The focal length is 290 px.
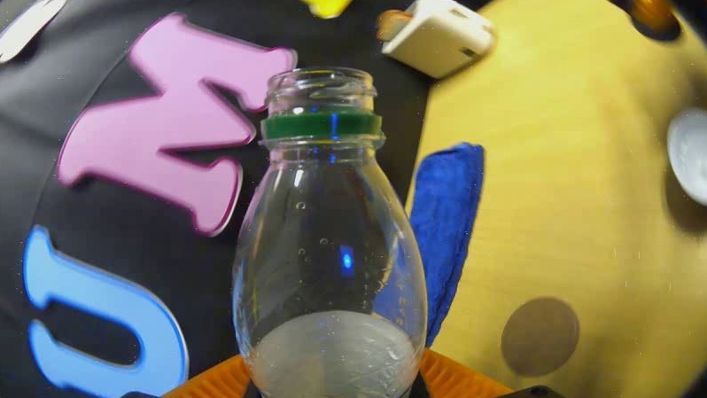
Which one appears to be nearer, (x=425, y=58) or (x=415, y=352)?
(x=415, y=352)

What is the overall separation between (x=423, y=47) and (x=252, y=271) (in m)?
0.451

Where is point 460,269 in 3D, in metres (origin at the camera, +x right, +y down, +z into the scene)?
(0.124, 0.089, 0.296)

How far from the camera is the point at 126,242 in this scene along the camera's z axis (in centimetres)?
23.7

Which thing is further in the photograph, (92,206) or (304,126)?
(92,206)

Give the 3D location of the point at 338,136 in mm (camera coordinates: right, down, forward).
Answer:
(-4, -18, 70)

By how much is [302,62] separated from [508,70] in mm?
294

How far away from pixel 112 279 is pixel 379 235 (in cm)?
33.4

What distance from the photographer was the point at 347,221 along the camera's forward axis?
0.230 ft

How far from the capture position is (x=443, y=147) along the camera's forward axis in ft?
1.329

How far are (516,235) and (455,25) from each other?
0.328m

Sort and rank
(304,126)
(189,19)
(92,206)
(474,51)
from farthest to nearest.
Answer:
(474,51) → (189,19) → (92,206) → (304,126)

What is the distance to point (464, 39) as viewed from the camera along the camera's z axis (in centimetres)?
33.4

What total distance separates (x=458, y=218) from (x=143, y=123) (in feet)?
1.317

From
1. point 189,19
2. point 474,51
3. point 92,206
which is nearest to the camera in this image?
point 92,206

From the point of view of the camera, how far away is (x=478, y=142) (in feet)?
1.146

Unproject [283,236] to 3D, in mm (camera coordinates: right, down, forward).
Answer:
(-18, 11, 69)

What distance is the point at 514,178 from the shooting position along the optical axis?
0.284 metres

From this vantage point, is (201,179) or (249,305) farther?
(201,179)

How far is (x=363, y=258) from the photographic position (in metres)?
0.070

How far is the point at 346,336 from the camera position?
0.068 metres

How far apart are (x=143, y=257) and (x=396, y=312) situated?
0.302m

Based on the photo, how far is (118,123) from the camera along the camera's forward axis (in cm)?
24.1
